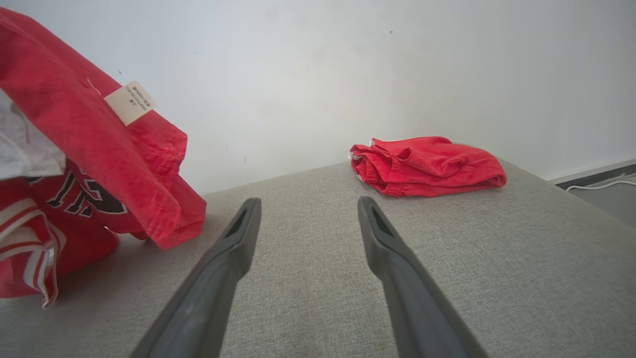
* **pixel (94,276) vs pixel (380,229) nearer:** pixel (380,229)
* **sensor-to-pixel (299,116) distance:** 21.2 inches
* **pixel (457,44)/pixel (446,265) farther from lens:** pixel (457,44)
